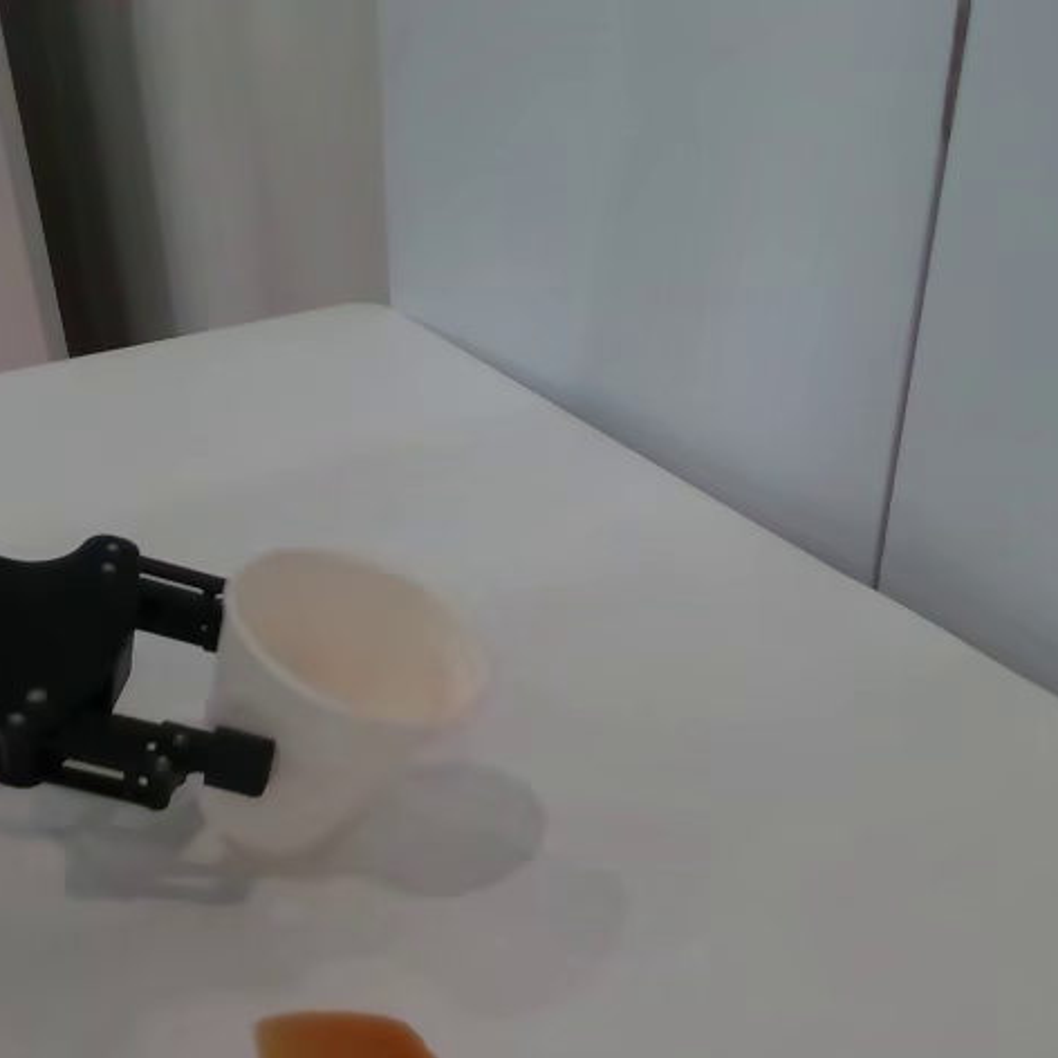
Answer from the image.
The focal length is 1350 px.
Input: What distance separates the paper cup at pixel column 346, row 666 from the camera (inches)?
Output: About 17.4 inches from the camera.
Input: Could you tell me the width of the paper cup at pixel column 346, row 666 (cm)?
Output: I'd put it at 7.4 centimeters.
